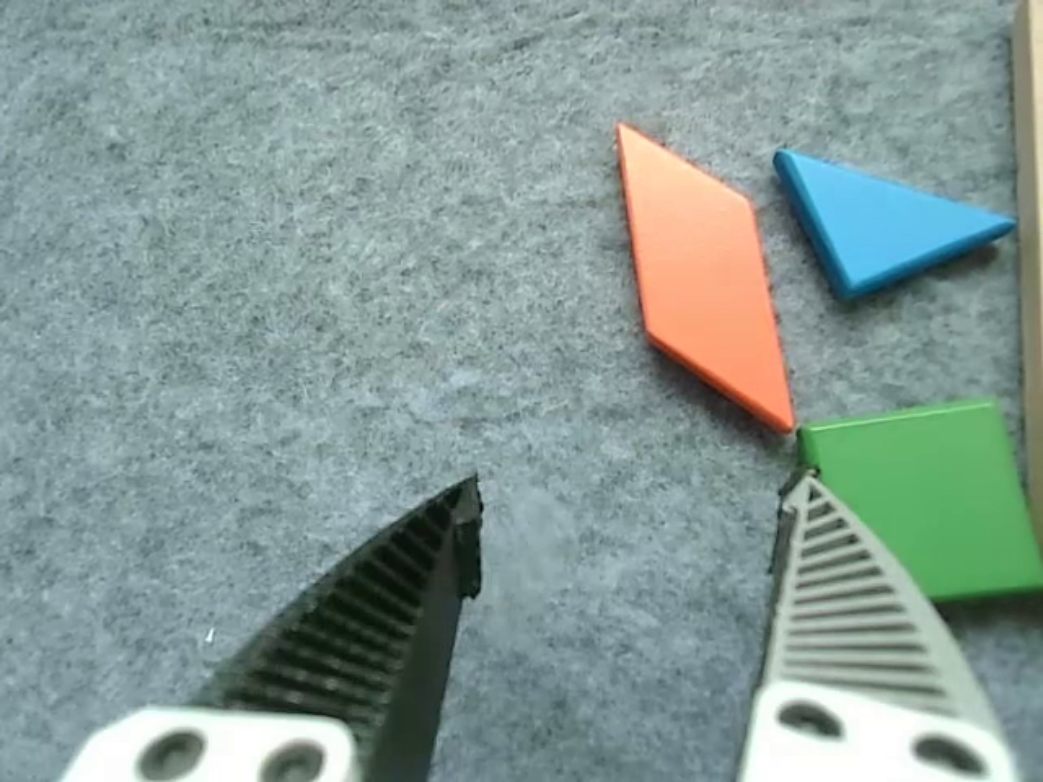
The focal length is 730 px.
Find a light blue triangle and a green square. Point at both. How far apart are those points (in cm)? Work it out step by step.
Light blue triangle: pixel (882, 219), depth ≈ 14.5 cm
Green square: pixel (937, 489), depth ≈ 13.2 cm
Gap in the image plane ≈ 5.2 cm
Depth gap = 14.5 - 13.2 = 1.3 cm
Straight-line distance = sqrt(gap in the image plane^2 + depth gap^2) = sqrt(5.2^2 + 1.3^2) = 5.4 cm
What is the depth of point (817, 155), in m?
0.159
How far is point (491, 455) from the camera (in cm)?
15.9
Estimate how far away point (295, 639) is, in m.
0.089
